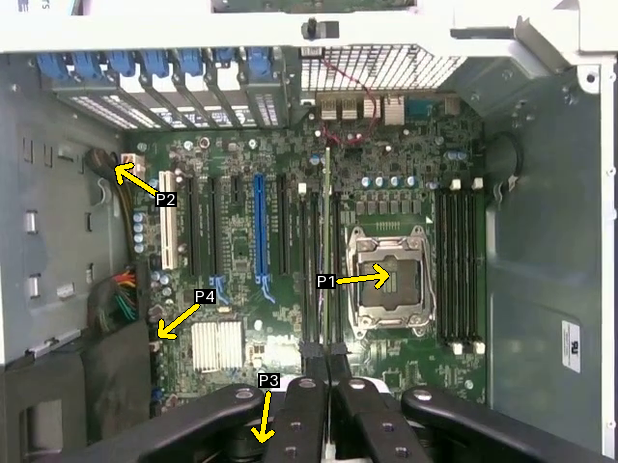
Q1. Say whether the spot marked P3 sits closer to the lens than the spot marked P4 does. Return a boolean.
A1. True

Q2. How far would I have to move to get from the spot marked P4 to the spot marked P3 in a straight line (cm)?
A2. 28.5

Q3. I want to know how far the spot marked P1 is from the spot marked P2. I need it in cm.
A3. 24.8

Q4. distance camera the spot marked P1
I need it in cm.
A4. 34.9

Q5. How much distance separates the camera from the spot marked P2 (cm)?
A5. 30.5

